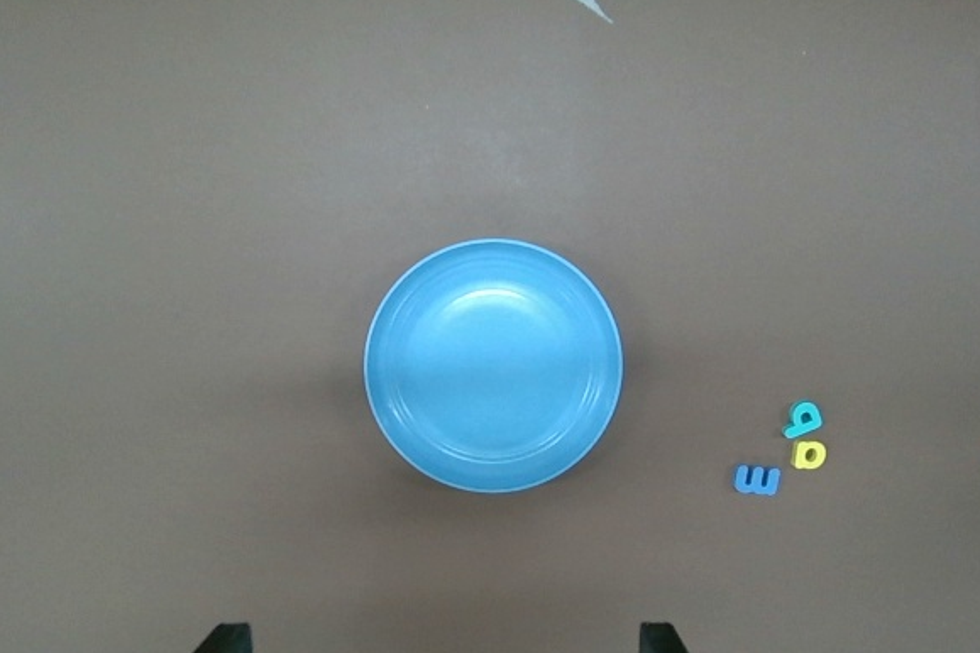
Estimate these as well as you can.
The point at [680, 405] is 0.0 cm above the table.
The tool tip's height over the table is 37.1 cm.
